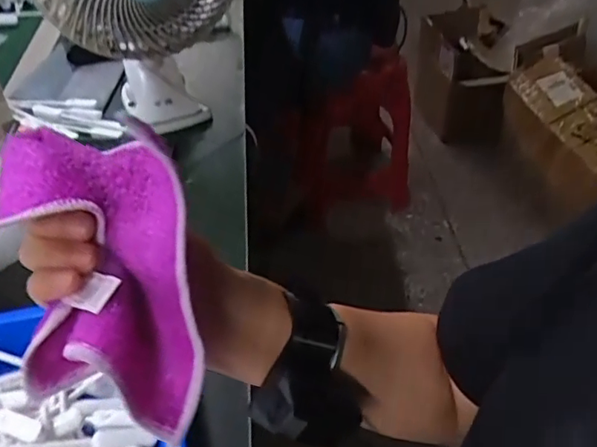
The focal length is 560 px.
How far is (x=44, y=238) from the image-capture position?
0.926 feet

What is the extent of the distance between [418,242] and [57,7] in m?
1.21

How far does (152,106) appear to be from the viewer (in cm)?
70.3

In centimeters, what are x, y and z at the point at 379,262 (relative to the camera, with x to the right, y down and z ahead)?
(20.6, 9.9, 142.4)

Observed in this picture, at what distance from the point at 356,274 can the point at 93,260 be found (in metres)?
1.12

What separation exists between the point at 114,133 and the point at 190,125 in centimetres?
9.6

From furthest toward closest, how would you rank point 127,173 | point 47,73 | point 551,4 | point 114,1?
point 551,4 → point 47,73 → point 114,1 → point 127,173

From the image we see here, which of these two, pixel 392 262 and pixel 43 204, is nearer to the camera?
pixel 43 204

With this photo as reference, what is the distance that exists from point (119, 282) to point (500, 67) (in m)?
2.10

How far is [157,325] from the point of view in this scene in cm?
28.0

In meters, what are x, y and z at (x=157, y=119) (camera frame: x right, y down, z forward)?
(-0.179, -0.131, 0.714)

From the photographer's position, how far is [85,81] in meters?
0.78

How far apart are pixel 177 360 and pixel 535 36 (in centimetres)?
219.7

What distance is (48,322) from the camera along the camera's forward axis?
0.906 ft

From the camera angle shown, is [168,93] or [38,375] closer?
[38,375]

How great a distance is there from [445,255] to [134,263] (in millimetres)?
1375

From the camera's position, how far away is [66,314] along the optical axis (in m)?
0.28

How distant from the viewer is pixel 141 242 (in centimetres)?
27.3

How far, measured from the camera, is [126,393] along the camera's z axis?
257 mm

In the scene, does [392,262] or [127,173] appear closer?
[127,173]

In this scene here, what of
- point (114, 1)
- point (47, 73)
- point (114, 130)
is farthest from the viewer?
point (47, 73)

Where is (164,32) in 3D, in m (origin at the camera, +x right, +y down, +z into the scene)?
(-0.136, -0.192, 0.573)

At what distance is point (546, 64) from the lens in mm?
1800
